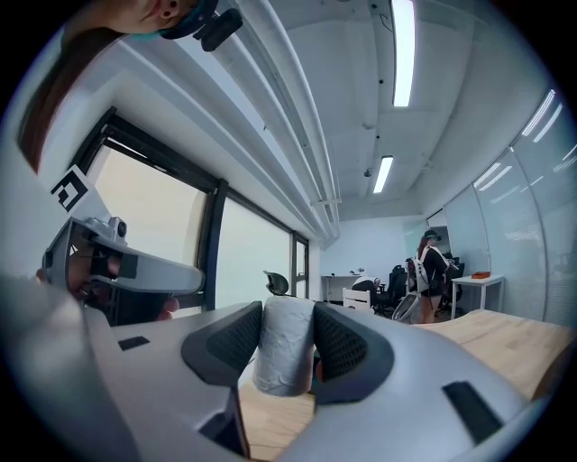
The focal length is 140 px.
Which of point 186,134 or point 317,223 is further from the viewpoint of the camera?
point 317,223

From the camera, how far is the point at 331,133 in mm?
1996

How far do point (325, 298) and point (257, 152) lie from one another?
3.75m

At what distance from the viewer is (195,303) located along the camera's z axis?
26.75 inches

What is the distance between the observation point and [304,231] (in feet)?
7.92

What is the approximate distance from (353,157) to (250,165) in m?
2.50

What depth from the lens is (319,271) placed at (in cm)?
293.9

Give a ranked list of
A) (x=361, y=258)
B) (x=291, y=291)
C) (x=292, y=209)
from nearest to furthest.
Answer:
(x=292, y=209), (x=291, y=291), (x=361, y=258)

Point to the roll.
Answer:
(285,347)

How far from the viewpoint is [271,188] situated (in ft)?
3.94

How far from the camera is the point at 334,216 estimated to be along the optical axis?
2.26m

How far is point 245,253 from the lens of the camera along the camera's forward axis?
4.160 feet

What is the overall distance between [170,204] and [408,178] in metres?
4.76

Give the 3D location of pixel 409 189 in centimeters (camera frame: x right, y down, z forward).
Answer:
(381.9, -136.9, 336.6)

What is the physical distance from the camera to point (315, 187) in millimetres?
1438

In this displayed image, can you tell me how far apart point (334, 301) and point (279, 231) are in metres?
2.80

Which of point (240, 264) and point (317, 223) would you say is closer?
point (240, 264)

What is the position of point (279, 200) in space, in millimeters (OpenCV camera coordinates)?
(-107, -314, 1337)
